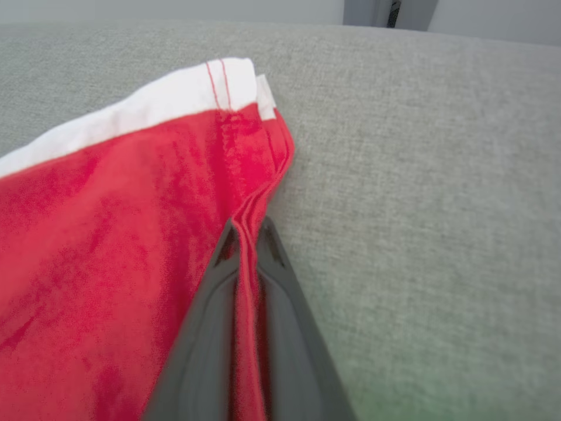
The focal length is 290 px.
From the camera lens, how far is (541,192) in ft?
0.372

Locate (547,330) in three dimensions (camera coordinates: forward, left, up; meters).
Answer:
(0.093, -0.082, -0.037)

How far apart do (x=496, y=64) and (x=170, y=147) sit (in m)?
0.159

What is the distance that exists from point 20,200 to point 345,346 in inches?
5.33

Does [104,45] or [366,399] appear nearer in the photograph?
[366,399]

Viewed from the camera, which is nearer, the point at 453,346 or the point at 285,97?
the point at 453,346

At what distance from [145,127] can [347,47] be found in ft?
0.379

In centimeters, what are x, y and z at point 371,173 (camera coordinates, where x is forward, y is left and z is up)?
(11.9, -3.6, 1.5)

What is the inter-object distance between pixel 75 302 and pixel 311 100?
12.9cm

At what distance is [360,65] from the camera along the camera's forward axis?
5.92 inches

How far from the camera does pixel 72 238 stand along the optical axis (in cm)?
9.7

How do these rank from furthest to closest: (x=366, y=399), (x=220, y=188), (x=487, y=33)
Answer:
(x=487, y=33)
(x=220, y=188)
(x=366, y=399)

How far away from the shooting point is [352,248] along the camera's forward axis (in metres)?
0.105

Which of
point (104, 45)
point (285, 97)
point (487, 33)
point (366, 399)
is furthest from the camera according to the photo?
point (487, 33)

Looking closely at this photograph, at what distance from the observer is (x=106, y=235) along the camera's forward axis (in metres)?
0.101

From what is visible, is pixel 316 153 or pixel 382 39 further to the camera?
pixel 382 39

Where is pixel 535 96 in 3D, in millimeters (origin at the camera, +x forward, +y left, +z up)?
(135, -115, 52)

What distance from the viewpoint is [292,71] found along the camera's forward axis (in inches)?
5.91

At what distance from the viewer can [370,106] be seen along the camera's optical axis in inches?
5.37

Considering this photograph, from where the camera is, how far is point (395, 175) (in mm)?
119

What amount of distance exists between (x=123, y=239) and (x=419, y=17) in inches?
17.03

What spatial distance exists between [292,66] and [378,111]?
0.172ft

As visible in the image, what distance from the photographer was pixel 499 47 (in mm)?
147
